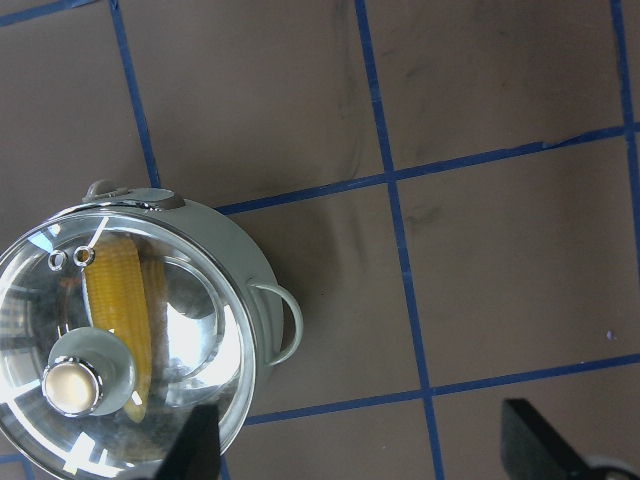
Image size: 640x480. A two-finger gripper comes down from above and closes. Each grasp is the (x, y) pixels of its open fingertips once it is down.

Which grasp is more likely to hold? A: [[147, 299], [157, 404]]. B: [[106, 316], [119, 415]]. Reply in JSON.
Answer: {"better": "B", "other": "slips"}

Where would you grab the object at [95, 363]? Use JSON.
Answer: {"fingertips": [[88, 312], [97, 417]]}

